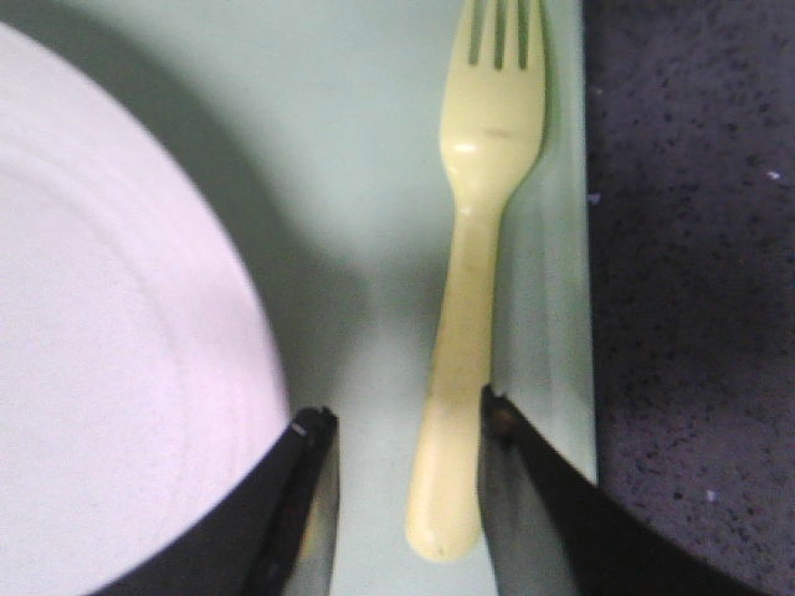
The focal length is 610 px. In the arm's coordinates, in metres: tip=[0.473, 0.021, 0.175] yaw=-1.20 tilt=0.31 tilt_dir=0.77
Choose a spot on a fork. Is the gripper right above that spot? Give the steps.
Fork: at (492, 111)
Spot straight below the gripper: (430, 382)
Gap right in the image ≈ 0.017 m
Gap up in the image ≈ 0.073 m
Image right, in the arm's axes = (cos(yaw), sin(yaw)) = (cos(-1.20), sin(-1.20)) = (0.362, -0.932)
Image up, in the arm's axes = (-sin(yaw), cos(yaw)) = (0.932, 0.362)
Move = gap right × image right + gap up × image up = 0.017 × (0.362, -0.932) + 0.073 × (0.932, 0.362) = (0.074, 0.011) m
New position = tip + move = (0.473, 0.021) + (0.074, 0.011) = (0.547, 0.032) m
Distance to move = √(0.074² + 0.011²) = 0.075 m
Lined up (within 0.02 m)? 0.075 ≥ 0.02, so no
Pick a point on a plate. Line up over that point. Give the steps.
Plate: at (142, 388)
Spot straight below the gripper: (430, 382)
Gap right in the image ≈ -0.084 m
Gap up in the image ≈ -0.001 m
Image right, in the arm's axes = (cos(yaw), sin(yaw)) = (cos(-1.20), sin(-1.20)) = (0.362, -0.932)
Image up, in the arm's axes = (-sin(yaw), cos(yaw)) = (0.932, 0.362)
Move = gap right × image right + gap up × image up = -0.084 × (0.362, -0.932) + (-0.001) × (0.932, 0.362) = (-0.031, 0.078) m
New position = tip + move = (0.473, 0.021) + (-0.031, 0.078) = (0.442, 0.099) m
Distance to move = √((-0.031)² + 0.078²) = 0.084 m
Lined up to begin with (within 0.02 m)? 0.084 ≥ 0.02, so no
